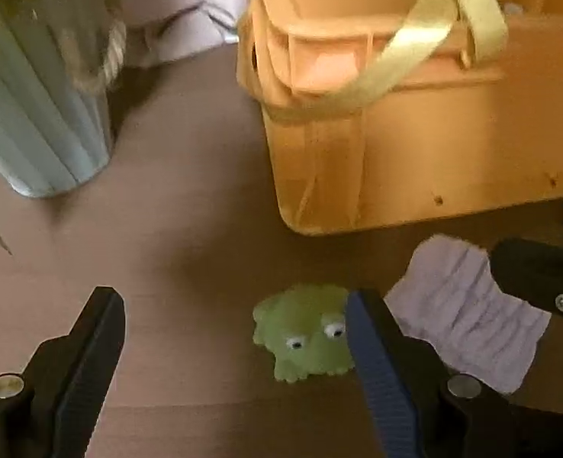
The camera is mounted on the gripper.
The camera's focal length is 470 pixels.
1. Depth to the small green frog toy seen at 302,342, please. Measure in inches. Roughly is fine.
Maybe 8 inches.
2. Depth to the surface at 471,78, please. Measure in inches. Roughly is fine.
Maybe 8 inches.
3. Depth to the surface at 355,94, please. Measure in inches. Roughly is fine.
Maybe 8 inches.
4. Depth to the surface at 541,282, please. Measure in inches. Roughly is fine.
Maybe 4 inches.
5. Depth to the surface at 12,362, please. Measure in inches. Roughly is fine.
Maybe 9 inches.
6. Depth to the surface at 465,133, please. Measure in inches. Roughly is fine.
Maybe 10 inches.
